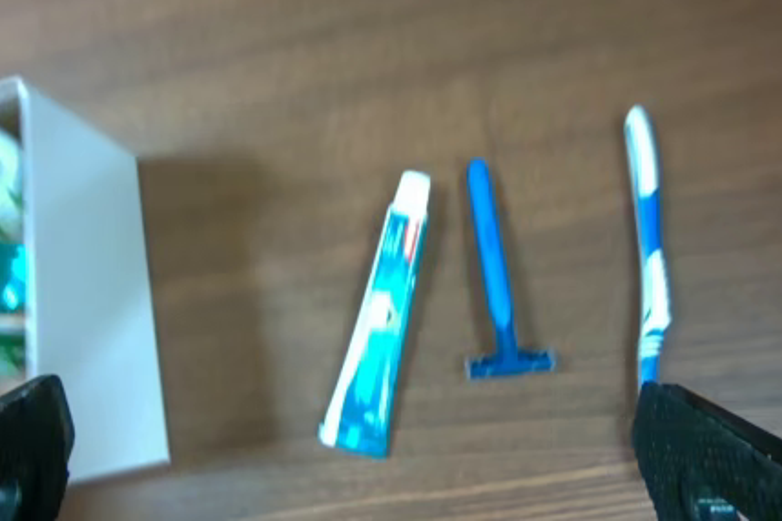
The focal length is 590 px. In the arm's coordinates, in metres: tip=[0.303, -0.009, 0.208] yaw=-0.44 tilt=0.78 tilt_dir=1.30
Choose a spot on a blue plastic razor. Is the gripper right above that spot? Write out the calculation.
Blue plastic razor: pixel (511, 363)
Spot straight below the gripper: (439, 401)
Offset right in the picture ≈ 0.036 m
Offset up in the picture ≈ 0.018 m
Picture right, in the arm's axes = (cos(yaw), sin(yaw)) = (cos(-0.44), sin(-0.44)) = (0.905, -0.426)
Picture up, in the arm's axes = (-sin(yaw), cos(yaw)) = (0.426, 0.905)
Move = offset right × picture right + offset up × picture up = 0.036 × (0.905, -0.426) + 0.018 × (0.426, 0.905) = (0.040, 0.001) m
Goal = tip + move = (0.303, -0.009) + (0.040, 0.001) = (0.343, -0.008) m
Length of the move = √(0.040² + 0.001²) = 0.040 m
Lined up (within 0.02 m)? 0.040 ≥ 0.02, so no
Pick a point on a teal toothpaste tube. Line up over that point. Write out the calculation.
Teal toothpaste tube: pixel (354, 429)
Spot straight below the gripper: (439, 401)
Offset right in the picture ≈ -0.043 m
Offset up in the picture ≈ -0.012 m
Picture right, in the arm's axes = (cos(yaw), sin(yaw)) = (cos(-0.44), sin(-0.44)) = (0.905, -0.426)
Picture up, in the arm's axes = (-sin(yaw), cos(yaw)) = (0.426, 0.905)
Move = offset right × picture right + offset up × picture up = -0.043 × (0.905, -0.426) + (-0.012) × (0.426, 0.905) = (-0.044, 0.007) m
Goal = tip + move = (0.303, -0.009) + (-0.044, 0.007) = (0.259, -0.002) m
Length of the move = √((-0.044)² + 0.007²) = 0.045 m
Lined up to begin with (within 0.02 m)? 0.045 ≥ 0.02, so no
